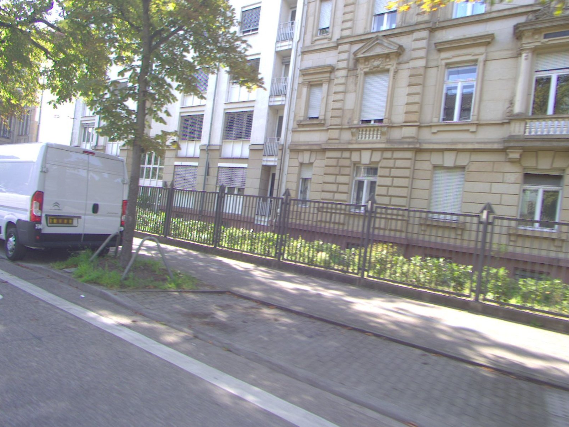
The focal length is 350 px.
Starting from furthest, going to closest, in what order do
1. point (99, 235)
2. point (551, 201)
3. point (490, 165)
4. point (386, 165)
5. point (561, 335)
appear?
point (551, 201) > point (386, 165) > point (490, 165) > point (99, 235) > point (561, 335)

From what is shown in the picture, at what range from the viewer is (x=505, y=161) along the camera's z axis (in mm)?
12097

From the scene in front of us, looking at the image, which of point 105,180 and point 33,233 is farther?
point 105,180

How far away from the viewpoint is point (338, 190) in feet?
50.6

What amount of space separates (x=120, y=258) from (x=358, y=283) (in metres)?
5.52

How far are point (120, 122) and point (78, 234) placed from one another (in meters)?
2.81

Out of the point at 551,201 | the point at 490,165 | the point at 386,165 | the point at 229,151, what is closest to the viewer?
the point at 490,165

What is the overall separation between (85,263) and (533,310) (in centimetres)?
868

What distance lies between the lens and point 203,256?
10.7 meters

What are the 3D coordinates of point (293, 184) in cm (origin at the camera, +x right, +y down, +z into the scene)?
(46, -136, 1696)

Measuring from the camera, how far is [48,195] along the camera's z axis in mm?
7381

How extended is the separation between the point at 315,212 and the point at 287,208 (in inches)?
244

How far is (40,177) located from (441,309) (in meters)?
8.48

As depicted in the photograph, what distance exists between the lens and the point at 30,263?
760cm

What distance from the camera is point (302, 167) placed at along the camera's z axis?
1703 centimetres

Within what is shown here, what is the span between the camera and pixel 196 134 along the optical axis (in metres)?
21.3

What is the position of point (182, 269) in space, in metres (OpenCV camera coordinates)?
(-2.39, 1.27, 8.29)

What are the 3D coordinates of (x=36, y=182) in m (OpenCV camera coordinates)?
(-4.93, -0.58, 7.18)

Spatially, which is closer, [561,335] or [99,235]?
[561,335]

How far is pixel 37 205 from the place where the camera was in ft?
23.7

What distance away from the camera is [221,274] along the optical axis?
8.24m

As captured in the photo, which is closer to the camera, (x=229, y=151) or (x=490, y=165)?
(x=490, y=165)

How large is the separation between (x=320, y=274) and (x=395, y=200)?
6353 mm
